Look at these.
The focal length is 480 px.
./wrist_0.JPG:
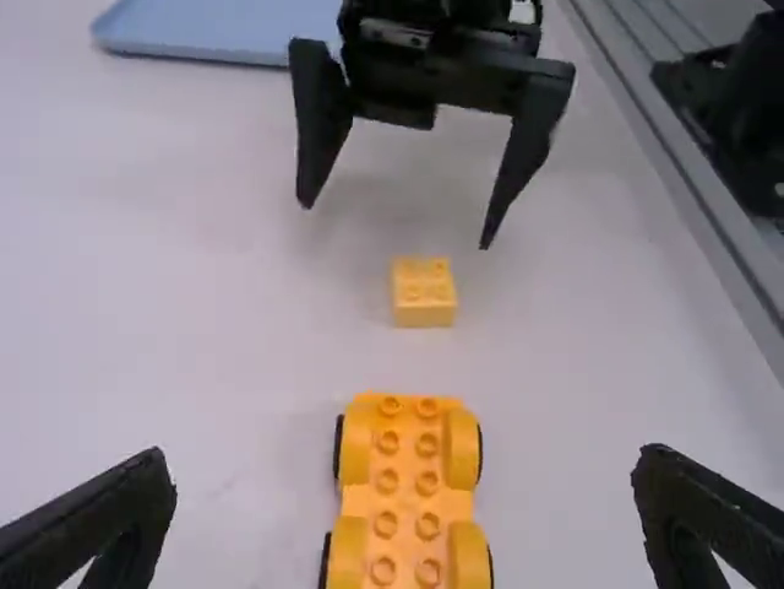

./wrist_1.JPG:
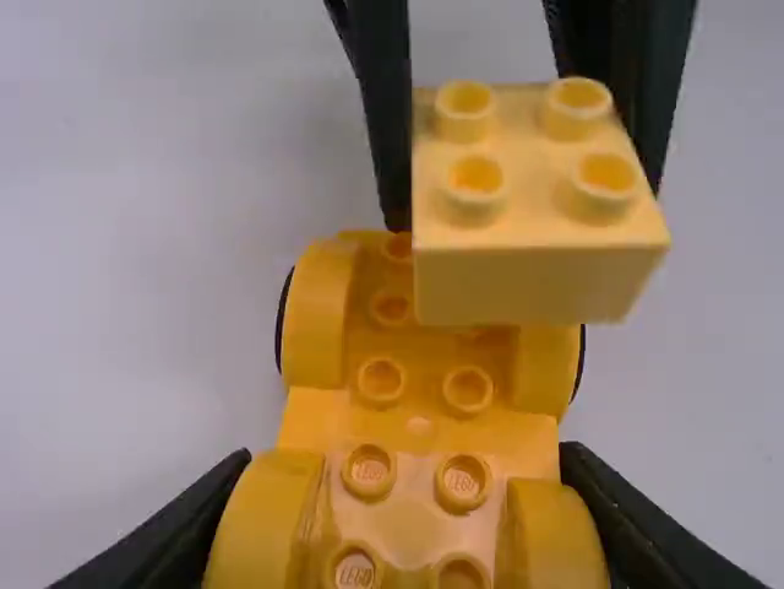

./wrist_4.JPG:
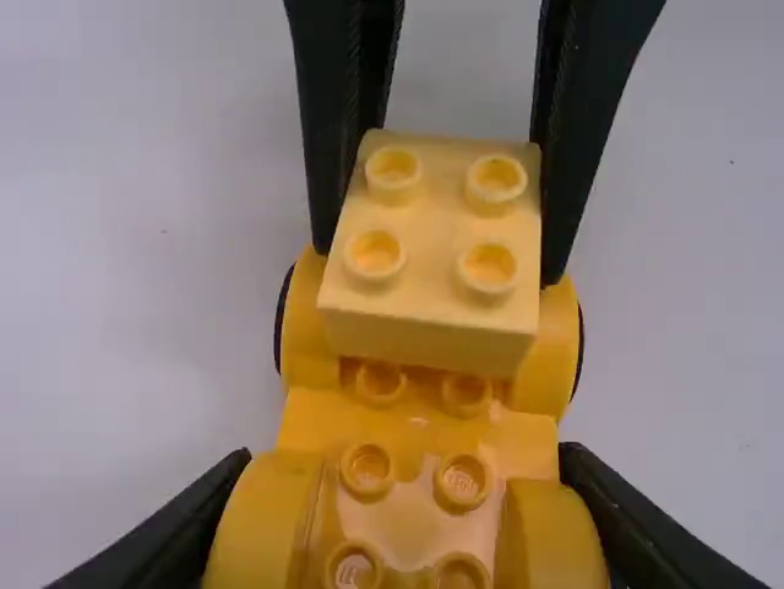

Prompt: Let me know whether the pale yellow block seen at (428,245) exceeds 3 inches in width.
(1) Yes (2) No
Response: 2

